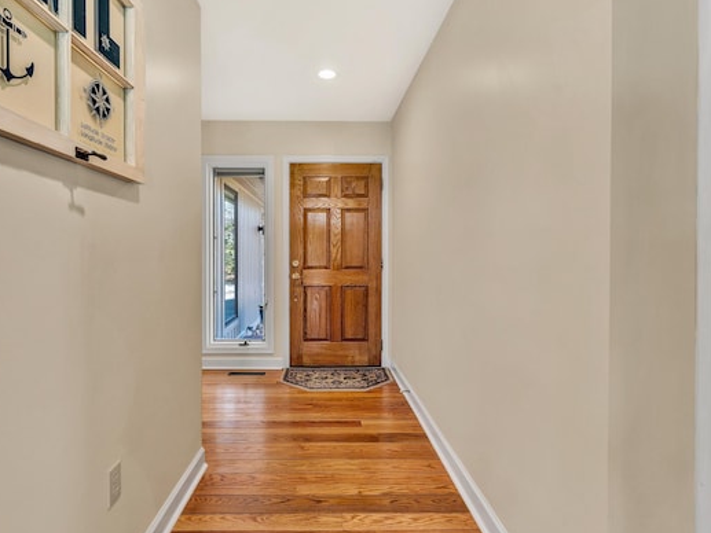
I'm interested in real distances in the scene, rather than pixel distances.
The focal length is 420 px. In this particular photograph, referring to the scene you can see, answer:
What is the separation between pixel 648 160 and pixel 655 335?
373 millimetres

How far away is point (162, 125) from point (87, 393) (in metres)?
1.05

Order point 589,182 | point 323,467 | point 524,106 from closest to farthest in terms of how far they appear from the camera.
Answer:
point 589,182, point 524,106, point 323,467

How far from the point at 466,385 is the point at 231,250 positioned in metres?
3.27

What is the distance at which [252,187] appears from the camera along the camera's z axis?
17.9 ft

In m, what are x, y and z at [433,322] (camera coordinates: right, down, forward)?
(0.47, 0.34, 2.64)

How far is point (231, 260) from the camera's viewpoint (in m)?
4.60

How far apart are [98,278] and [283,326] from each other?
3047 mm

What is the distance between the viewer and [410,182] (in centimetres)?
332

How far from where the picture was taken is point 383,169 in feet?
13.7

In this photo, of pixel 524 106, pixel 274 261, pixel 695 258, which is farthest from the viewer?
pixel 274 261

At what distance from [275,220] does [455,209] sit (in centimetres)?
231

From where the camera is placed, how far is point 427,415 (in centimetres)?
275

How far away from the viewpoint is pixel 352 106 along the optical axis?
3.69 m

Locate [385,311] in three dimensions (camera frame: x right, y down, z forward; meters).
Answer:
(0.29, 0.44, 4.24)

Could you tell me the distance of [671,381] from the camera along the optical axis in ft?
2.98

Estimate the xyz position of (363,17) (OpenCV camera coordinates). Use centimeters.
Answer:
(4, -135, 228)

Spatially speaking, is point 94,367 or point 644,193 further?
point 94,367

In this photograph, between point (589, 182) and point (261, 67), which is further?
point (261, 67)

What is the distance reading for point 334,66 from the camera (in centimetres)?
288

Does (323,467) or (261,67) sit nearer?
(323,467)

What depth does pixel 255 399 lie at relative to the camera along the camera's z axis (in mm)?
3258

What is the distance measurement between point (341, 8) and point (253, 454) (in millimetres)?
2456
